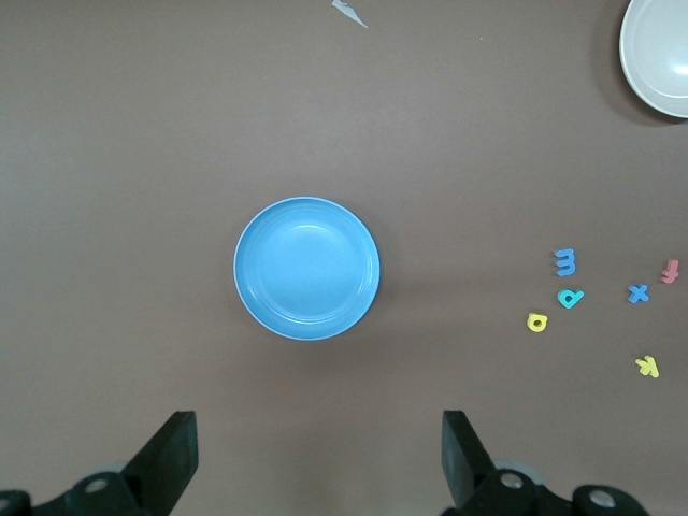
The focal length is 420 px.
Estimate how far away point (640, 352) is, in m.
0.597
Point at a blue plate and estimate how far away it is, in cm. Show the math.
Pixel: (306, 260)
Edge pixels: (234, 268), (378, 268)
Apparent span = 378 - 234 = 144 px
True span ~ 19.6 cm
Distance = focal length * true span / apparent span = 420 * 19.6 / 144 = 57.2 cm
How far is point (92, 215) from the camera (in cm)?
58.0
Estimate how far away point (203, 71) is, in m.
0.546
